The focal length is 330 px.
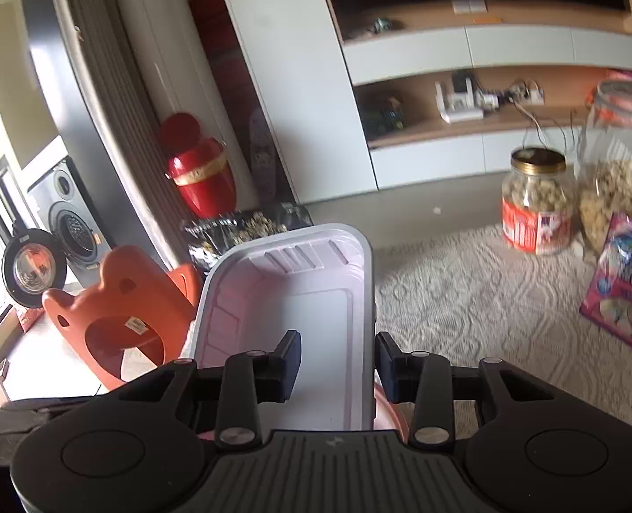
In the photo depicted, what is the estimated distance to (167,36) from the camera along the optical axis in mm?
1204

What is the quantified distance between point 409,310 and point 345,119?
1.282 m

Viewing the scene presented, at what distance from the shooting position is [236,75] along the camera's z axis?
1.556 metres

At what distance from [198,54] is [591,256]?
1726mm

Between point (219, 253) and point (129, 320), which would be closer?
point (219, 253)

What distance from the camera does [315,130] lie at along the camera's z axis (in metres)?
1.542

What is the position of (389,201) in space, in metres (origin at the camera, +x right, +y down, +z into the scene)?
(0.359, -0.271, 1.568)

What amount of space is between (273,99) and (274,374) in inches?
63.52

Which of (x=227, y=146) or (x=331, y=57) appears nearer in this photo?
(x=331, y=57)

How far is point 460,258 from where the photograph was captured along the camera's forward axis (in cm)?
47.8

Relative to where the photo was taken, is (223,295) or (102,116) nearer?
(223,295)

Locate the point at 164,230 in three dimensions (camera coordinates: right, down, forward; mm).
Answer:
(-724, -123, 1458)

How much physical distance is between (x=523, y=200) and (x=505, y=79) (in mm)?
1590

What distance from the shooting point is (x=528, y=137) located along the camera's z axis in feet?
4.360

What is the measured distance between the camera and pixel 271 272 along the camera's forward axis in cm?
19.2

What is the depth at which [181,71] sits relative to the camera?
131.5 cm

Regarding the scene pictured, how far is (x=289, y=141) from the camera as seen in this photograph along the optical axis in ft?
5.261
